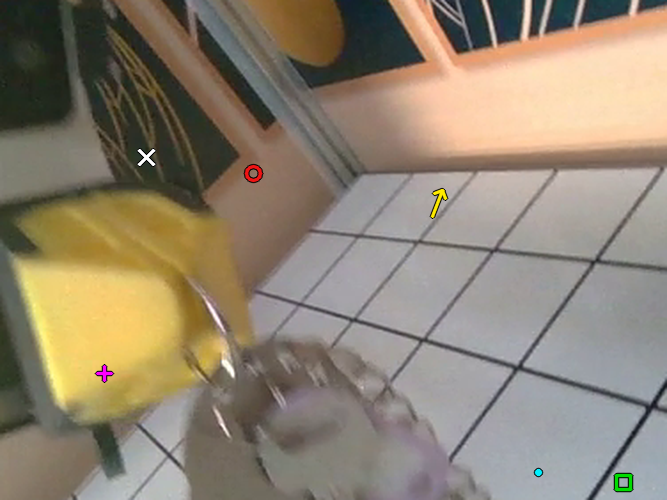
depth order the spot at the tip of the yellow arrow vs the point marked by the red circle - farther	the point marked by the red circle
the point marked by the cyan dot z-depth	40.3 cm
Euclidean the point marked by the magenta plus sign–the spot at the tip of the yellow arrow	60.7 cm
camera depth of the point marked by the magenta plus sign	14.3 cm
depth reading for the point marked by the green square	36.7 cm
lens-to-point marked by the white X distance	79.8 cm
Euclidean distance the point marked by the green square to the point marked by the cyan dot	5.0 cm
